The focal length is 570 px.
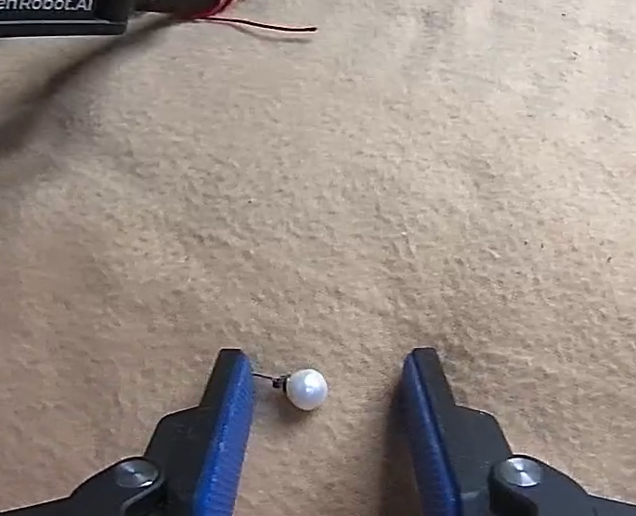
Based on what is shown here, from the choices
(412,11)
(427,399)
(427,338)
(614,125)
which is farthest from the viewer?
(412,11)

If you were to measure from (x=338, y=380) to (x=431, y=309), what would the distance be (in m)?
0.027

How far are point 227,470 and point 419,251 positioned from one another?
0.072m

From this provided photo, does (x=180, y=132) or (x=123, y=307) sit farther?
(x=180, y=132)

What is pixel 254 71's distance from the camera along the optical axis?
177 millimetres

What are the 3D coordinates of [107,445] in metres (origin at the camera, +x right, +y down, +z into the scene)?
(-0.050, 0.045, 0.124)

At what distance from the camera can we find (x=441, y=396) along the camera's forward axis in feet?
0.341

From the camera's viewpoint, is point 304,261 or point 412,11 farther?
point 412,11

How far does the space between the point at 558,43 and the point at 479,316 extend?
10.3 centimetres

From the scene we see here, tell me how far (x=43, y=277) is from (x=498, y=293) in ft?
0.399

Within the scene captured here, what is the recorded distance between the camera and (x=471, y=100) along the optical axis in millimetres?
160

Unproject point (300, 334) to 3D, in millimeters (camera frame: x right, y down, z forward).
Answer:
(-4, 18, 132)

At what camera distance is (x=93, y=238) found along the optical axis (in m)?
0.153

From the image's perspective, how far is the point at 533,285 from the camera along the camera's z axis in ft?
0.425

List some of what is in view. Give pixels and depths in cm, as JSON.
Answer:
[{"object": "little white pearl stud earring", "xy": [307, 388], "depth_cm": 11.9}]

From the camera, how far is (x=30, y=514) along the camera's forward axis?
0.070 m

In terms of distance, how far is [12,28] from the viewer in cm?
12.2

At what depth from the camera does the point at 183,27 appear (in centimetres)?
19.5
